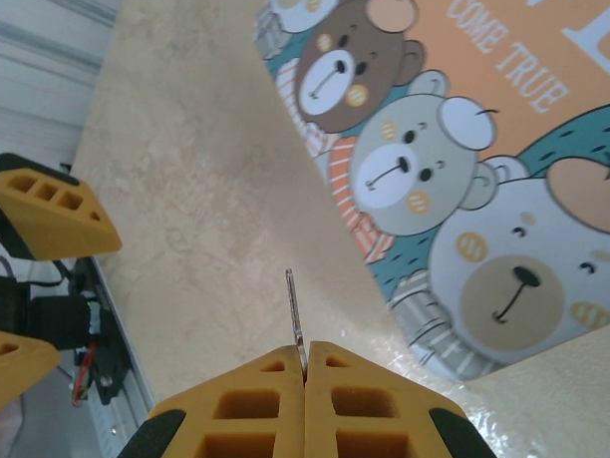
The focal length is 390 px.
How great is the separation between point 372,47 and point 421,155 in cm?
4.5

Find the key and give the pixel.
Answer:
[292, 305]

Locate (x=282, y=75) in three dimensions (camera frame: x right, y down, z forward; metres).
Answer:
(-0.010, -0.065, 0.165)

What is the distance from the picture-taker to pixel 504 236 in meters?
0.10

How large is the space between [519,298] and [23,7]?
67.5 cm

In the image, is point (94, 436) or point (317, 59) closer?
point (317, 59)

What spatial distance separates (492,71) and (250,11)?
0.854 ft

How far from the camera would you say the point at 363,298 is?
0.22 metres

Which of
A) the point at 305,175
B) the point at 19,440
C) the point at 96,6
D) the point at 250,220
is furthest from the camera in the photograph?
the point at 19,440

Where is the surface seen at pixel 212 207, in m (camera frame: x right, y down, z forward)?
(-0.076, -0.018, 0.325)

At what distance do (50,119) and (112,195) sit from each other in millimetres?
244

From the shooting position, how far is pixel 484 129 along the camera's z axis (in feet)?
0.35

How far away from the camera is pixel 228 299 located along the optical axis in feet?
0.98

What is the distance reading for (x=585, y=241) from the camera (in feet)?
0.29

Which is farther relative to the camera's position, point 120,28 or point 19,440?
point 19,440

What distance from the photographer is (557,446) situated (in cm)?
15.0

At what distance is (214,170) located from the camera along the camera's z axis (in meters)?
0.33

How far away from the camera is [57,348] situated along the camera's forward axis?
16.83 inches
